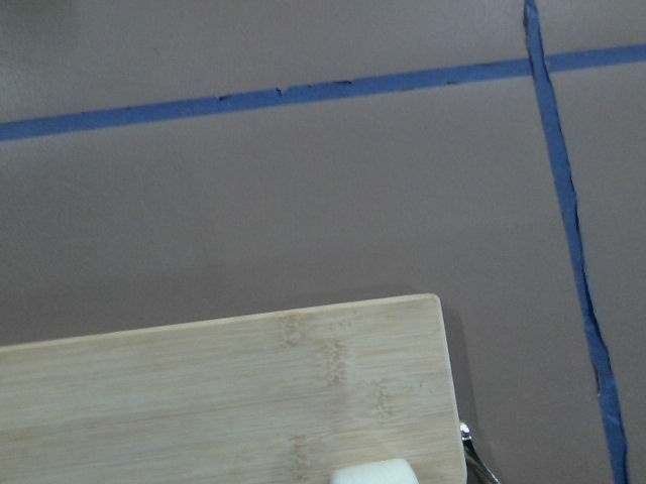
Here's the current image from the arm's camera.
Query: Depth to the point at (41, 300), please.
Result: 22.7 centimeters
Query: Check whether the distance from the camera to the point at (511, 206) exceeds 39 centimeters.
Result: No
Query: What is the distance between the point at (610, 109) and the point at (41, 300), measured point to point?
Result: 30.6 centimeters
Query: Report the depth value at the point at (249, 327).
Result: 20.9 centimeters
